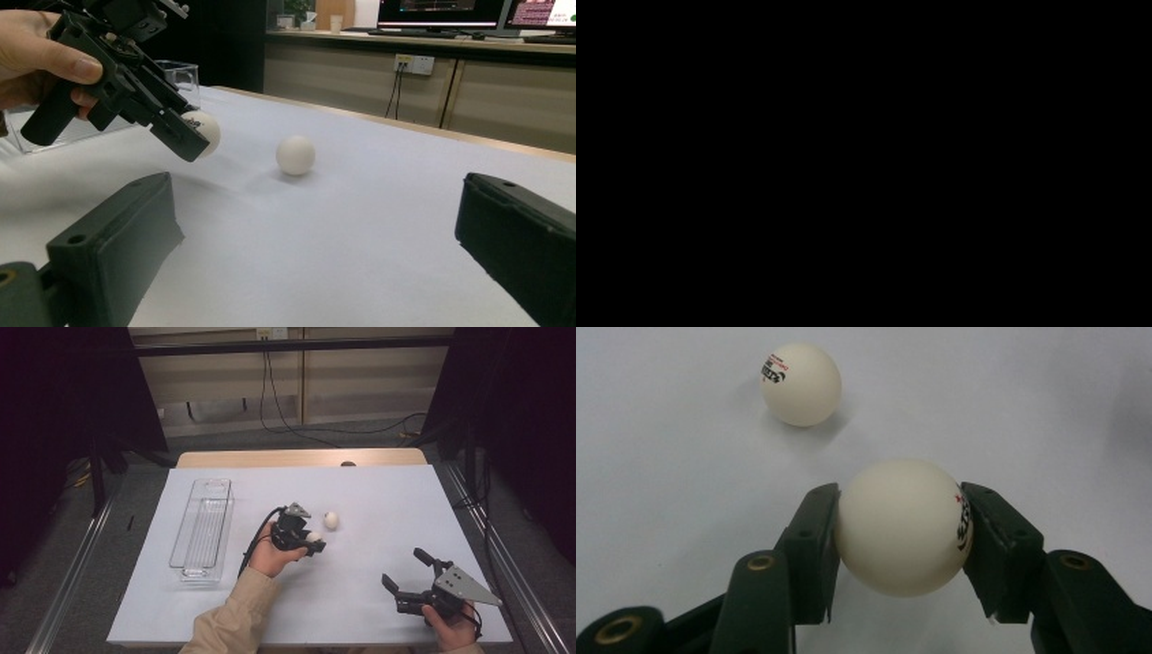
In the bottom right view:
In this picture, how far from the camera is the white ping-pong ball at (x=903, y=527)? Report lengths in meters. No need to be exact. 0.06 meters
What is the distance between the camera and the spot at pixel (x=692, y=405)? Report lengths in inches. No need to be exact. 6 inches
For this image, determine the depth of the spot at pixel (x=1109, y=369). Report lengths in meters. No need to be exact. 0.26 meters
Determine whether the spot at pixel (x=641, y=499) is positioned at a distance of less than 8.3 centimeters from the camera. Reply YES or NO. NO
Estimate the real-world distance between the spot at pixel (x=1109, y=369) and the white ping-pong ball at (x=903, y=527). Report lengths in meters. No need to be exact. 0.30 meters
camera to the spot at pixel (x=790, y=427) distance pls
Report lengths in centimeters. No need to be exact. 17 centimeters
